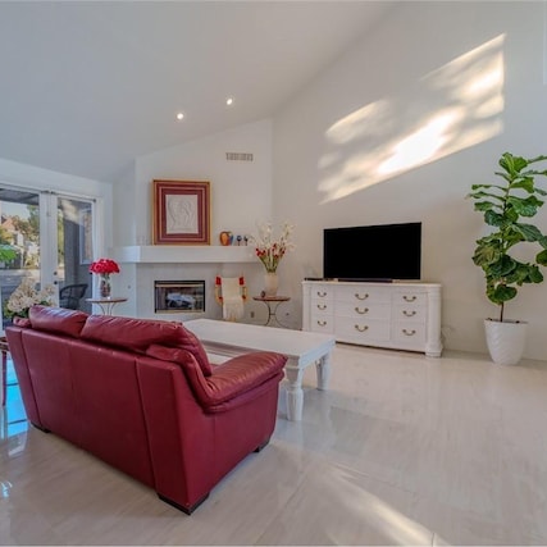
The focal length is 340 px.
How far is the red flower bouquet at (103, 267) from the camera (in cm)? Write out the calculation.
Endpoints: (89, 267), (119, 267)
Actual span ~ 40.8 cm
Apparent span = 119 - 89 = 30 px
Distance from the camera = focal length * actual span / apparent span = 340 * 40.8 / 30 = 462.4 cm
